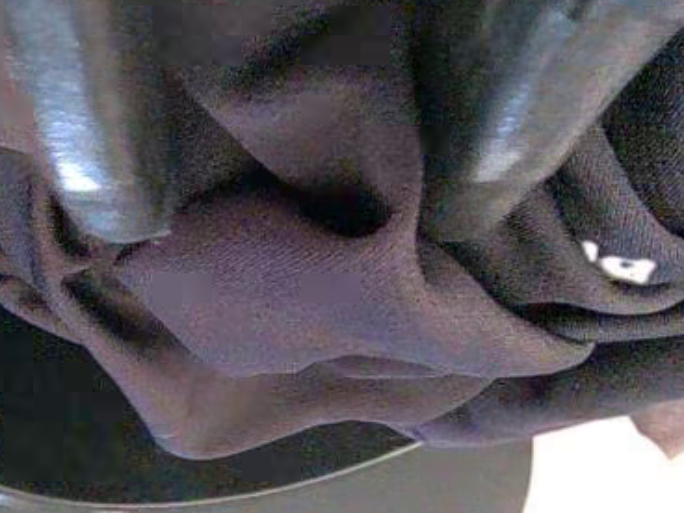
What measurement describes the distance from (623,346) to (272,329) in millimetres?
79

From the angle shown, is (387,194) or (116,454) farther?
(116,454)

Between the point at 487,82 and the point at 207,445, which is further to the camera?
the point at 207,445

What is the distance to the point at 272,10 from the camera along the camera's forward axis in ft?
0.28

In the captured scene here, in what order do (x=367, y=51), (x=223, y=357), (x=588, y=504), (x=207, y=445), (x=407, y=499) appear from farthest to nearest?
(x=588, y=504), (x=407, y=499), (x=207, y=445), (x=223, y=357), (x=367, y=51)

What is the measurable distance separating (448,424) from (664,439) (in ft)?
2.74

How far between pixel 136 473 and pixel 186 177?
23.1cm

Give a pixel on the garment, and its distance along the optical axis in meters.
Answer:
[277, 276], 0.097 meters

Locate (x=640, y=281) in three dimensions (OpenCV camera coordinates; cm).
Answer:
(4.3, 0.4, 11.6)

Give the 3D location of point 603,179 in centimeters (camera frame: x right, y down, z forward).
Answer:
(3.4, -1.0, 10.4)

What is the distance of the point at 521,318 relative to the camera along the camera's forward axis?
12.2 centimetres

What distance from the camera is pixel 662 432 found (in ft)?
3.06

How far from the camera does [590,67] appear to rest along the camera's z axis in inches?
2.66

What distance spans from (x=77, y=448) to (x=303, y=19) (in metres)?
0.24

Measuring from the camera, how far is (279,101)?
0.285 ft

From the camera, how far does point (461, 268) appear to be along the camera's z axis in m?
0.11

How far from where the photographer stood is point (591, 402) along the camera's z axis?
0.541ft

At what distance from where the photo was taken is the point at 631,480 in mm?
848
